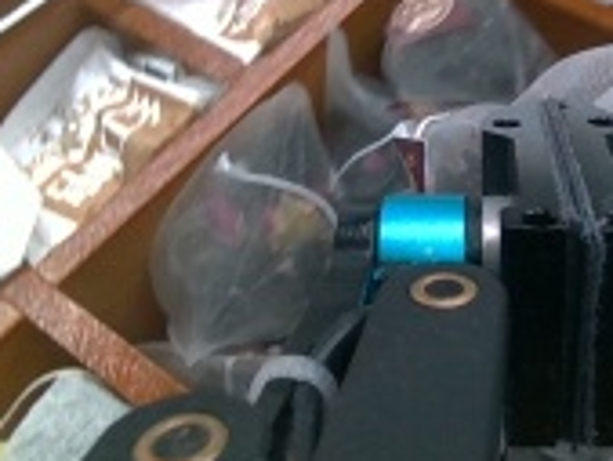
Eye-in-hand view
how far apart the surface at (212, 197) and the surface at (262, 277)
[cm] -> ~2.1 cm
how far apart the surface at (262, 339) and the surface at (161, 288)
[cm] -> ~2.6 cm
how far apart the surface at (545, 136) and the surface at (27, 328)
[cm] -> ~10.7 cm
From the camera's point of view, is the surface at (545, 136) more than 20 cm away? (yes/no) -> no
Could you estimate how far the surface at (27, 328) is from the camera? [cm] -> Somewhere near 16.6 cm.
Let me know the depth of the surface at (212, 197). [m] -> I'd estimate 0.173 m.
